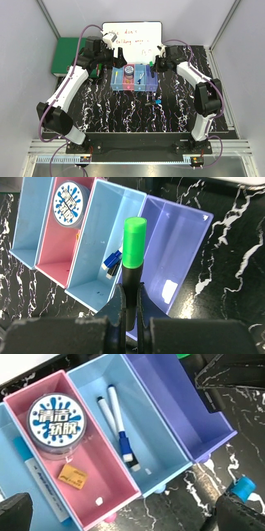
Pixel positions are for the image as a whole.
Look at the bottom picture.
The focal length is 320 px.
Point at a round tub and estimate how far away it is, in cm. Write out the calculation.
Location: (56, 419)
Edges: (40, 397), (72, 449)
Size in the image = sqrt((72 - 40)^2 + (449 - 397)^2) = 61 px
Actual size: about 6.6 cm
Depth = focal length * actual size / size in the image = 320 * 6.6 / 61 = 34.6 cm
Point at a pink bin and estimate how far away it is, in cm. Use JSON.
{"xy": [112, 476], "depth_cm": 40.5}
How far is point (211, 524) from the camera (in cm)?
44.5
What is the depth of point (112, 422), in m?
0.43
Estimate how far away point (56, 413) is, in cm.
34.9
